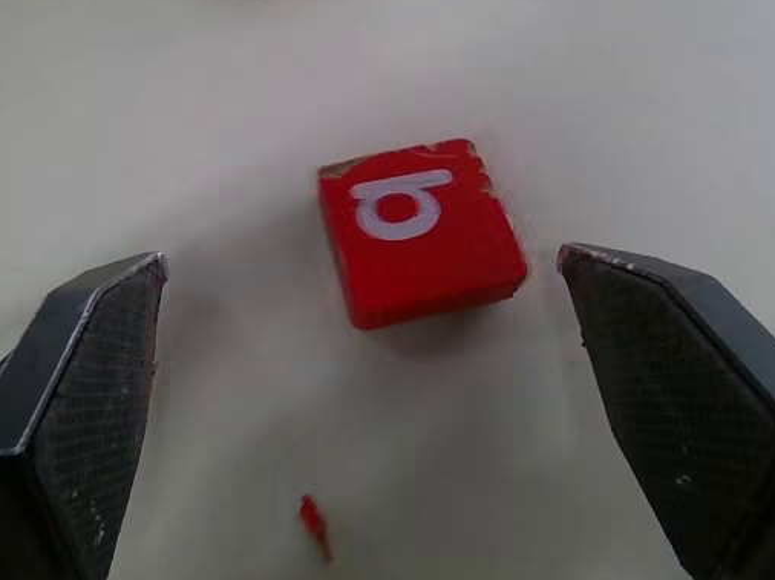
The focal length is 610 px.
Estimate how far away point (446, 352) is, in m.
0.104
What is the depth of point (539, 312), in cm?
10.7
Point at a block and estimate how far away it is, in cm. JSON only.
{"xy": [425, 242], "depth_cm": 10.2}
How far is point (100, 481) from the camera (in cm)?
7.0
